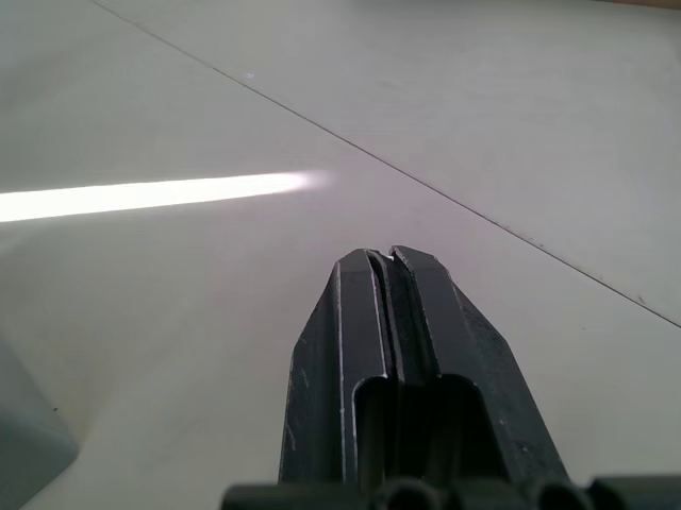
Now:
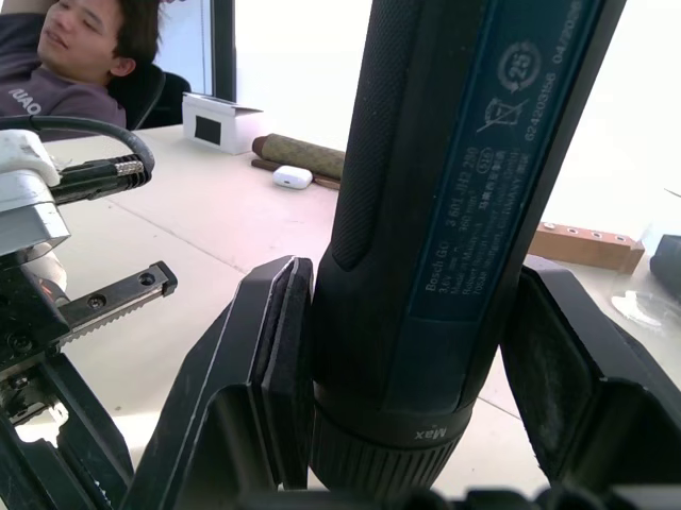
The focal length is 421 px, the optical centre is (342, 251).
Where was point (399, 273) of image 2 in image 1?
moved
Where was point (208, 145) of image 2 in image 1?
out of view
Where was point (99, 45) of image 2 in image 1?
out of view
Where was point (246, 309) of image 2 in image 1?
on the gripper
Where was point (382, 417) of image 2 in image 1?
moved
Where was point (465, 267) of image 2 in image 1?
moved
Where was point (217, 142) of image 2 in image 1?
out of view
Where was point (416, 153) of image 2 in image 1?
moved
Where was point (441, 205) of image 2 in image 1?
moved
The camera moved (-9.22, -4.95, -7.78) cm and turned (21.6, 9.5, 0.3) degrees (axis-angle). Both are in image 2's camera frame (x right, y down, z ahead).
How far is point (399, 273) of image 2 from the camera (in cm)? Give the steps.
In image 1: it moved, so can't triangulate
Depth ≈ 6.6 cm
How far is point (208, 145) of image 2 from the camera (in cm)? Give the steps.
In image 1: out of view, so can't triangulate
Depth ≈ 71.0 cm
